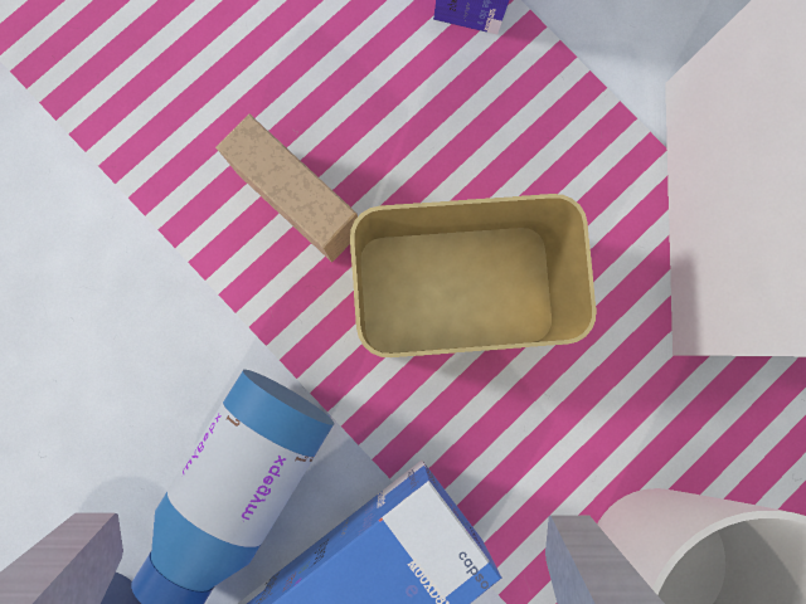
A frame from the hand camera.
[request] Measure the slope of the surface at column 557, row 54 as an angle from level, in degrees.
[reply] 0°
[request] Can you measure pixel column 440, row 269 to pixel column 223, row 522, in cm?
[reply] 14.1 cm
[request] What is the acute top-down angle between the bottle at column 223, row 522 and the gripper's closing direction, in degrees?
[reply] 59°
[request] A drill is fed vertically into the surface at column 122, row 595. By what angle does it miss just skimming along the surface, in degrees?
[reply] 2°
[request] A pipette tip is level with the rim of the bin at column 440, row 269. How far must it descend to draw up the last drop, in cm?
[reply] 5.8 cm
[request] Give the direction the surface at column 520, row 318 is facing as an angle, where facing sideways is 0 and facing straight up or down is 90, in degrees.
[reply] 90°
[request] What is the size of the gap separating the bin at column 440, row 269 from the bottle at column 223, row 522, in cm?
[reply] 3.4 cm
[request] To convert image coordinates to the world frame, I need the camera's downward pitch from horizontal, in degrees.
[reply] 85°
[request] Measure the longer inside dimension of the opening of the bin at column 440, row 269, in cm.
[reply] 8.6 cm
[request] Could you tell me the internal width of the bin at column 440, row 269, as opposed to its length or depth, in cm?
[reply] 5.4 cm
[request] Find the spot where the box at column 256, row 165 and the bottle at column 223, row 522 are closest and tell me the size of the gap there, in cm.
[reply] 6.0 cm
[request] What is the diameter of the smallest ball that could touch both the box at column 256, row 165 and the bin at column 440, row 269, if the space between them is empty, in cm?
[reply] 0.4 cm
